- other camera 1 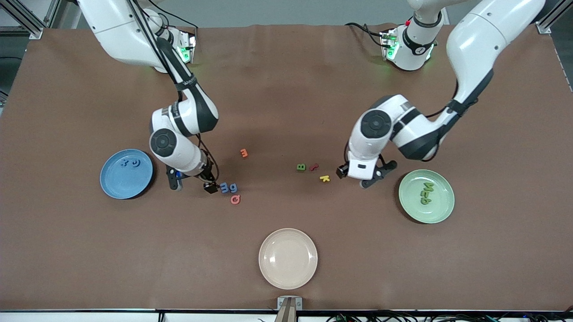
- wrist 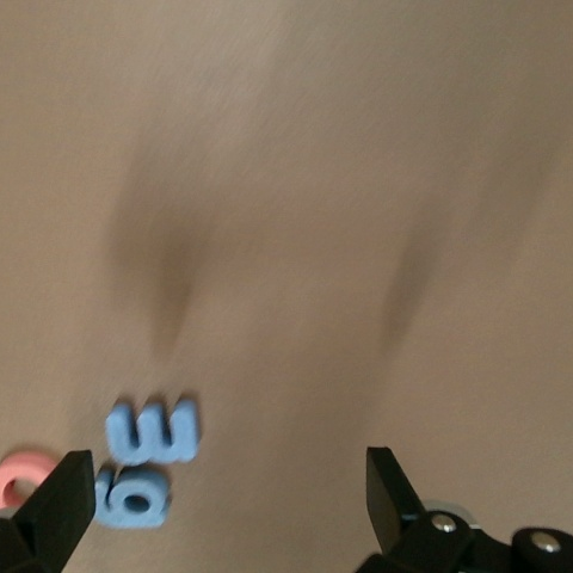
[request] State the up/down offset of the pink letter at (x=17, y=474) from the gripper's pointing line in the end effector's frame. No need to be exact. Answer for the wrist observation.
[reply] down 1 in
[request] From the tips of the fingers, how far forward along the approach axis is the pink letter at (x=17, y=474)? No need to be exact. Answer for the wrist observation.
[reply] 1 in
